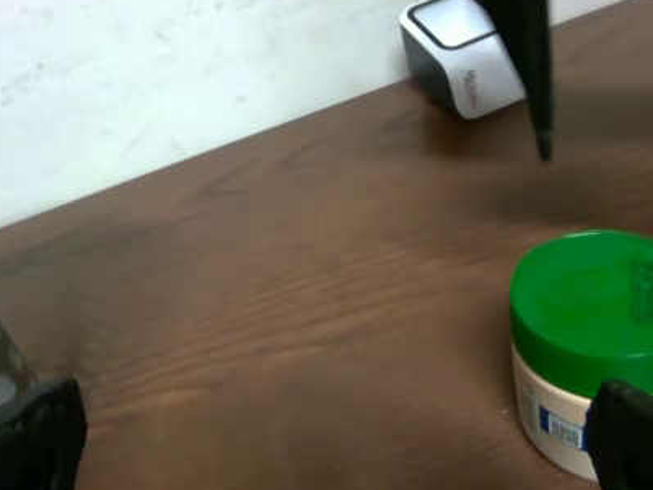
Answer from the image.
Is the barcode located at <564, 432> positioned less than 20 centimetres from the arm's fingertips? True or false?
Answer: true
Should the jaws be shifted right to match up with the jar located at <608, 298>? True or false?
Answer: true
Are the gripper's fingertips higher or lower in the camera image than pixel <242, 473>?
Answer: higher
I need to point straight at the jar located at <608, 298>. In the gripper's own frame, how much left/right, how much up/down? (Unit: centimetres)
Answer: right: 10.0 centimetres, then down: 3.6 centimetres
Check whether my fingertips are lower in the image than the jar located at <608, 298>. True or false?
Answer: true
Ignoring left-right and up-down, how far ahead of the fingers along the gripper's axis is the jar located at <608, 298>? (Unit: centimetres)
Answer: around 8.7 centimetres
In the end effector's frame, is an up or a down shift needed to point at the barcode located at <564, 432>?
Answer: down
